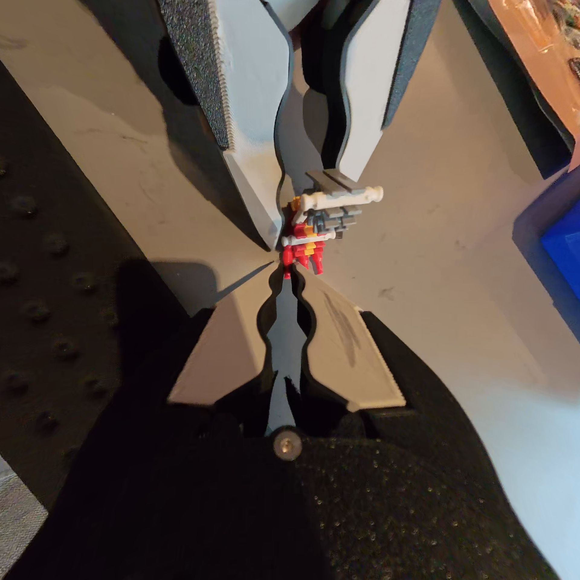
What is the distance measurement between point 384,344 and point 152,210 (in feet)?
0.478

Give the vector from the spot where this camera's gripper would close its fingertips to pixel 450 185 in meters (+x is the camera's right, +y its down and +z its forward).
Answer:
(0.124, -0.067, 0.037)

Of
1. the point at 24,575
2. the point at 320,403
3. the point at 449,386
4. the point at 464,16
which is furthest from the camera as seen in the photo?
the point at 464,16

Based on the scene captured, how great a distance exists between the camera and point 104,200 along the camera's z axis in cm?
14.0

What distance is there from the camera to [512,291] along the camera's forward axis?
7.66 inches

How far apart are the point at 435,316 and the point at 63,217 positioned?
232 millimetres

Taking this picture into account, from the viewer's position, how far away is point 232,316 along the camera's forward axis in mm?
92

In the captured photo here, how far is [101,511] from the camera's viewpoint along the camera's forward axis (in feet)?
0.139

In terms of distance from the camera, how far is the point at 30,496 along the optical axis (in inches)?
27.11

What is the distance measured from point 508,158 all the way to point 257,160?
0.747 feet

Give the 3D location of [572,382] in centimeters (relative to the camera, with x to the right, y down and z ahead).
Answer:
(23.2, 7.6, 20.0)

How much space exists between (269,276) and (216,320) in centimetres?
3.6

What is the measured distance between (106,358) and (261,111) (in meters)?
0.130

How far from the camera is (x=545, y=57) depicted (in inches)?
7.39

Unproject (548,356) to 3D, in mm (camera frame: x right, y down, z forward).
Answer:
(210, 53, 197)

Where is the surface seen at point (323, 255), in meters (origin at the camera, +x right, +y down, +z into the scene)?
(0.023, -0.023, 0.165)

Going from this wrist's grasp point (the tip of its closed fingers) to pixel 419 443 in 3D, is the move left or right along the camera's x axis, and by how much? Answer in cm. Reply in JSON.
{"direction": "right", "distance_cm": 2.9}

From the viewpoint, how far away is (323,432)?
0.507ft

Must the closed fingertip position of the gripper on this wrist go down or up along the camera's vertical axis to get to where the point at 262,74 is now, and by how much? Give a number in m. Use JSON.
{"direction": "up", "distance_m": 0.059}

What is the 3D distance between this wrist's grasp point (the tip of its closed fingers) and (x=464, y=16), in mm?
264

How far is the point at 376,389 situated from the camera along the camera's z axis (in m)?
0.067

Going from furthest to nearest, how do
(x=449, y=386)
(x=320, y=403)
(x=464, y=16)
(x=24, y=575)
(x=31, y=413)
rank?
(x=464, y=16)
(x=449, y=386)
(x=31, y=413)
(x=320, y=403)
(x=24, y=575)

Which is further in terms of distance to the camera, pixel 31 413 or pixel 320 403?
pixel 31 413

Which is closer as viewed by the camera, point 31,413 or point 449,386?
point 31,413

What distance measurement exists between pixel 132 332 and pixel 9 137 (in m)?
0.109

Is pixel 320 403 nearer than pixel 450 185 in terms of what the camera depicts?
Yes

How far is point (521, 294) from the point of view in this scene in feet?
0.644
